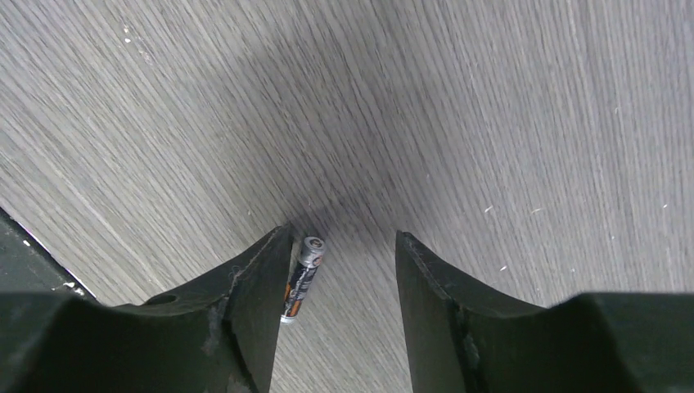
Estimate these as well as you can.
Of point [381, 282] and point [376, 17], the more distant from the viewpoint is point [381, 282].
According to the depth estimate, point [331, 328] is 17.6 centimeters from the camera.
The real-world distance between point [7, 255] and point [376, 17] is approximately 17.4 centimeters.
